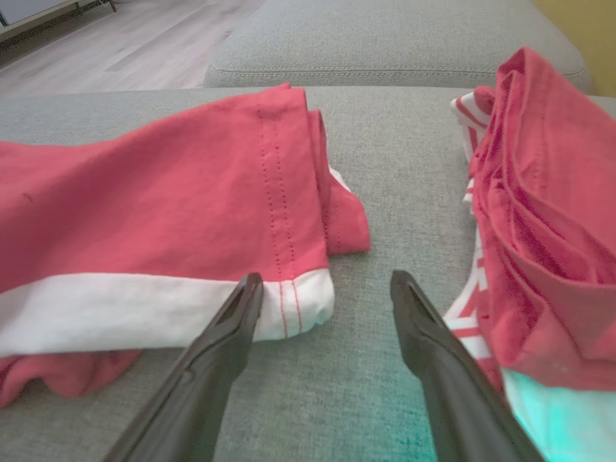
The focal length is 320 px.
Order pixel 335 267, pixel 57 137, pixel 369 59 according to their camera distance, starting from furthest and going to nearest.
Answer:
1. pixel 369 59
2. pixel 57 137
3. pixel 335 267

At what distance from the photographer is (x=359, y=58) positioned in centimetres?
42.3

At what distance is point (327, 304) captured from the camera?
99mm

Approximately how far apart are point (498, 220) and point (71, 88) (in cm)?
178.7

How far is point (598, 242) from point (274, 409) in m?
0.104

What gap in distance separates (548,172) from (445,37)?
399 mm

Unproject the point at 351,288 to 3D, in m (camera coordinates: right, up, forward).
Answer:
(0.017, -0.023, 0.125)

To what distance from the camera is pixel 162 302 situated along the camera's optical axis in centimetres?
9.8

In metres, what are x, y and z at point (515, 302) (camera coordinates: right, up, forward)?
(0.064, -0.022, 0.092)

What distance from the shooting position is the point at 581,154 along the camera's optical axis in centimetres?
11.4

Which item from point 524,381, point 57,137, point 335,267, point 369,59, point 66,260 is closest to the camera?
point 524,381

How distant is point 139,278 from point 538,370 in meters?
0.119

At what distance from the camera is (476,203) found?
127 mm

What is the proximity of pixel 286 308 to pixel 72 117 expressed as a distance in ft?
0.947

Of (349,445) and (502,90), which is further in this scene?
(502,90)

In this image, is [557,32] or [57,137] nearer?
[57,137]

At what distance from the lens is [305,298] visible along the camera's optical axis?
0.098 m

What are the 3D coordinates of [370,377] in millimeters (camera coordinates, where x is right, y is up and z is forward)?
(21, -49, 101)

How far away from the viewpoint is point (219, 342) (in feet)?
0.254

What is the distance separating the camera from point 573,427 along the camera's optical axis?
7.6 centimetres

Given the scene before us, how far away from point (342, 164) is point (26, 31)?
263.8cm

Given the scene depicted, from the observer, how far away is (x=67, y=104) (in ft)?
1.012

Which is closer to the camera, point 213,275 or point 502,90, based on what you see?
point 213,275
